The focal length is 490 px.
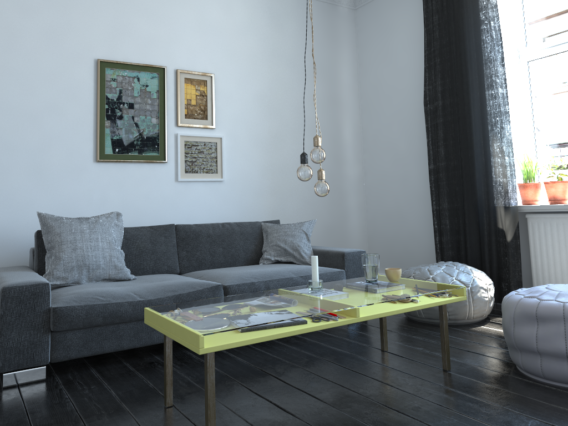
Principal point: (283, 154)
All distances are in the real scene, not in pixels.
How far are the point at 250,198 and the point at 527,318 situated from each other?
267 cm

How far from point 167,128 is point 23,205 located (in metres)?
1.23

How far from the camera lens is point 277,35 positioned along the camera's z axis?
4.83 meters

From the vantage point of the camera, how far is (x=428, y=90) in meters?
4.37

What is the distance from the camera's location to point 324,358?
263 centimetres

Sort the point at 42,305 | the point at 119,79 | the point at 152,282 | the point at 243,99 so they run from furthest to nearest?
1. the point at 243,99
2. the point at 119,79
3. the point at 152,282
4. the point at 42,305

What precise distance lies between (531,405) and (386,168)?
314cm

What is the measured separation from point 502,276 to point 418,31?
234 centimetres

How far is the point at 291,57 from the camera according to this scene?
490 centimetres

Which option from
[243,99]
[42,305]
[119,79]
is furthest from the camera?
[243,99]

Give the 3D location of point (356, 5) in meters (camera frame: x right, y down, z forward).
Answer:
(0.81, -1.66, 5.41)

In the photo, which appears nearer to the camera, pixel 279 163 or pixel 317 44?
pixel 279 163

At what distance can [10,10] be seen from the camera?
140 inches

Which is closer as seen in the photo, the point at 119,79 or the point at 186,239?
the point at 186,239

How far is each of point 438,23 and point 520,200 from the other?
5.48ft

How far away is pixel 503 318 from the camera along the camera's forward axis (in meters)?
2.37

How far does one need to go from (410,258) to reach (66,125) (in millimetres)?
3245

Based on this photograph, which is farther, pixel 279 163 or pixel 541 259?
pixel 279 163

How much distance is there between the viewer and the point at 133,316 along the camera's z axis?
265 cm

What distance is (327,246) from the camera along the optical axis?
4.88 metres

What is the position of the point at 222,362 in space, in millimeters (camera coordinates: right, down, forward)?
(-329, 1114, 2619)

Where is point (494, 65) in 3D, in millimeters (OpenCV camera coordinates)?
(1638, -693, 3800)

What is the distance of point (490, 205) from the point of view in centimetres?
383
